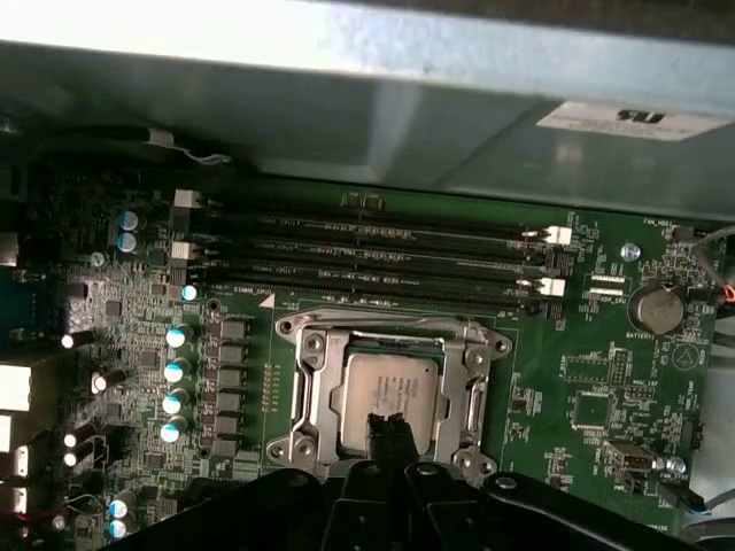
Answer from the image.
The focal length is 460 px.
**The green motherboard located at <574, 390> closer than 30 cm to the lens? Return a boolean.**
true

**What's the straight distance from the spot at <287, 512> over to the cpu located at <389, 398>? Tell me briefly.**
Best guess: 10.0 cm.

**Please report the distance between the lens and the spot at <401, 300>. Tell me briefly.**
The depth is 19.8 cm.

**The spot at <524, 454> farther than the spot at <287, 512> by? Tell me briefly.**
The gap is 10.7 cm.

